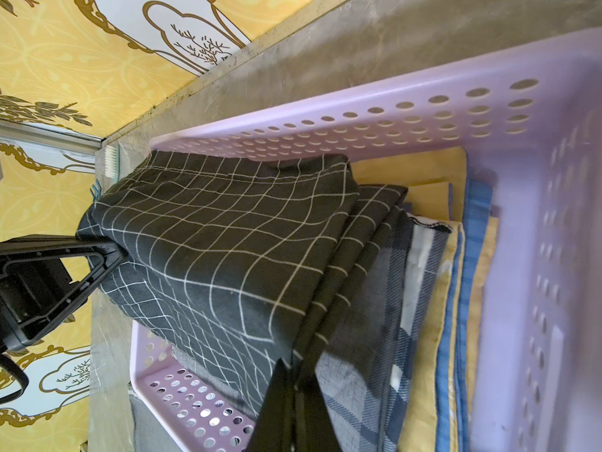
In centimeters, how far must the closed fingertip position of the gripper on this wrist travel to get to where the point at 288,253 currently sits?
4.4

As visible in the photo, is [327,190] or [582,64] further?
[327,190]

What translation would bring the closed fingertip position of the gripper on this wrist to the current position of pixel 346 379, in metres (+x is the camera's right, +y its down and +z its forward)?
(0.034, 0.045, 0.076)

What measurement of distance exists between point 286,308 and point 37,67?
542mm

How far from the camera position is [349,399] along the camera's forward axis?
0.168 metres

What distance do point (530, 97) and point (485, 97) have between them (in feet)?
0.049

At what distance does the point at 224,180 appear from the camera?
0.628 ft

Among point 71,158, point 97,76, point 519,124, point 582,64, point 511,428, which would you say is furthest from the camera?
point 71,158

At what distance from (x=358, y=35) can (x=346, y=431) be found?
11.45 inches

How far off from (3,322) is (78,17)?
0.320m

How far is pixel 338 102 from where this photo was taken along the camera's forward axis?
13.8 cm

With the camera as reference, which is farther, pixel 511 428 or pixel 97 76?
pixel 97 76

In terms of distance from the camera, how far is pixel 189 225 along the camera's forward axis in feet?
0.504

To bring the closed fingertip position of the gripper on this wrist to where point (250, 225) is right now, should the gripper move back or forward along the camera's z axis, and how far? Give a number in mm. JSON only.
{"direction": "forward", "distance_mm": 47}

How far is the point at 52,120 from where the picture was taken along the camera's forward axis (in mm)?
529

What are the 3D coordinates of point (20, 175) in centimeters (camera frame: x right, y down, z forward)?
(-65.7, -11.0, 55.6)

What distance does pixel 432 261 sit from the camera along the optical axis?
14.8 cm

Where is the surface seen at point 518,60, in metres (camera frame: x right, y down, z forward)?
(0.079, -0.056, 0.097)

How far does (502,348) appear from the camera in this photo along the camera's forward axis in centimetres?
15.9

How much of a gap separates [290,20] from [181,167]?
0.204 m

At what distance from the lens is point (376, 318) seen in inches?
6.30

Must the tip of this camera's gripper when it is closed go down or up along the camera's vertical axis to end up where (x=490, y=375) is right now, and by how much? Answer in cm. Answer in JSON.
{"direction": "down", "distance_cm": 3.4}

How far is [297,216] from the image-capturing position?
0.452ft

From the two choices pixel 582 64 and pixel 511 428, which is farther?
pixel 511 428

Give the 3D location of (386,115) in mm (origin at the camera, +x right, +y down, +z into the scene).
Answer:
(46, -56, 142)

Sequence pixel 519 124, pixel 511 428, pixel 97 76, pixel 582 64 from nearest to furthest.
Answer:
pixel 582 64, pixel 519 124, pixel 511 428, pixel 97 76

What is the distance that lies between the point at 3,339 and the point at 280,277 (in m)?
0.214
